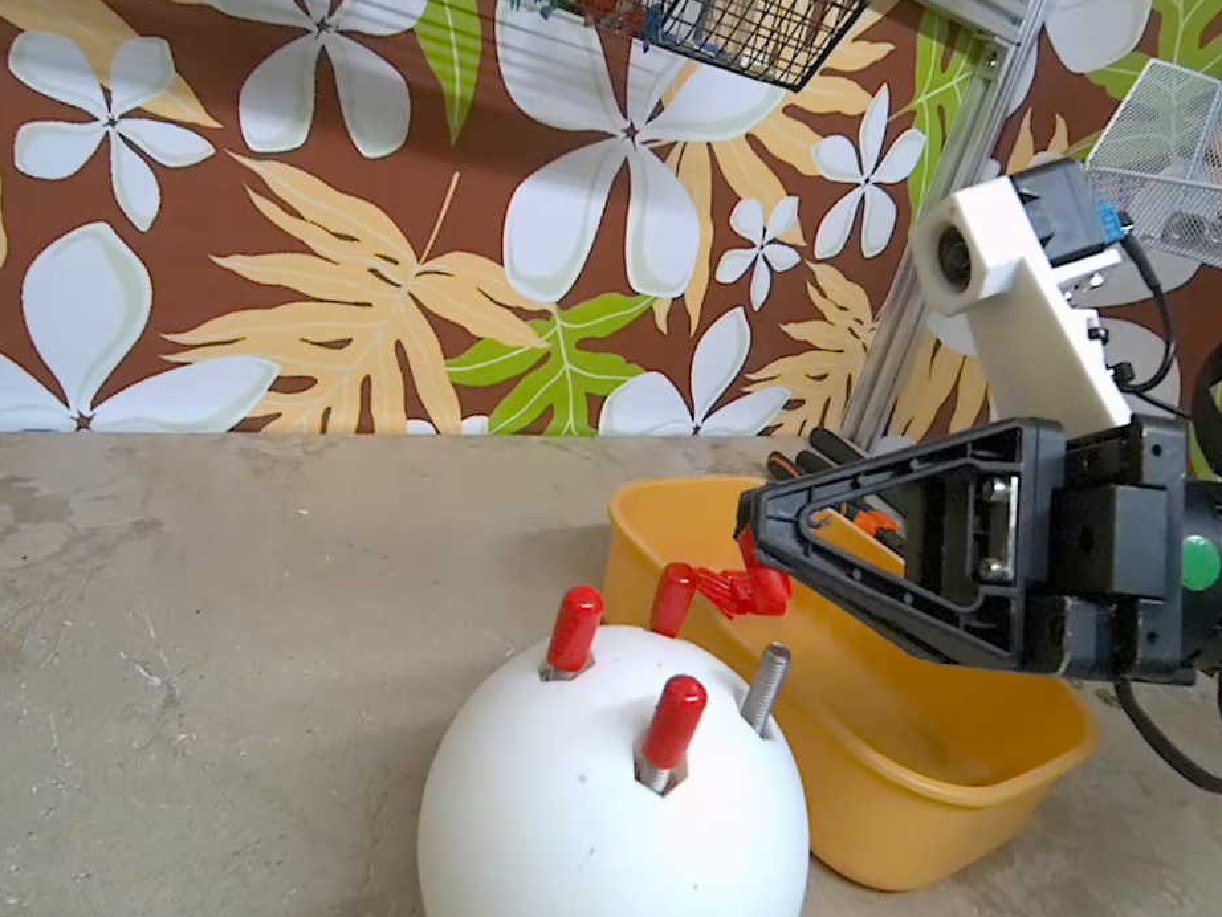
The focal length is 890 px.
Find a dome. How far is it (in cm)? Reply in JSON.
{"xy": [609, 883], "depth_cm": 21.9}
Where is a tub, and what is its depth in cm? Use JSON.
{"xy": [936, 814], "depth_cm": 33.9}
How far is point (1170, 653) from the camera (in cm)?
22.6
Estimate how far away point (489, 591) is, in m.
0.487
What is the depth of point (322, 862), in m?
0.310
